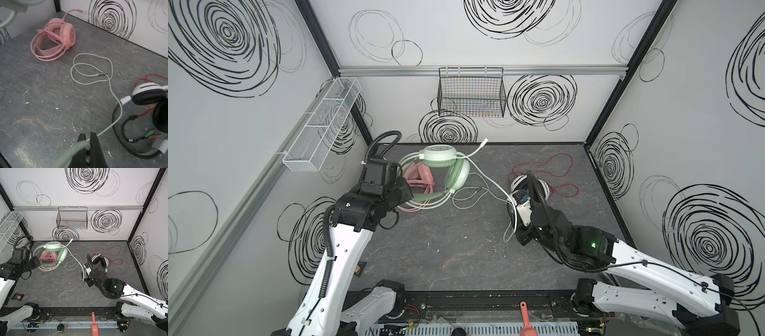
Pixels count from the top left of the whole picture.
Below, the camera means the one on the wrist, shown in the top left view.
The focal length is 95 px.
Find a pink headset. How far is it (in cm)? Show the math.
Position in the image: (67, 34)
Opposite edges: (49, 21), (70, 47)
Size in the image = √((70 − 49)² + (47 − 21)²) = 33 px
Actual size ≈ 15.7 cm
Distance = focal length × actual size ÷ size in the image = 95 × 15.7 ÷ 33 = 45.2 cm
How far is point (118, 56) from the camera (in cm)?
49.1
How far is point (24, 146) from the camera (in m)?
0.289
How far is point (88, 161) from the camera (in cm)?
6.8
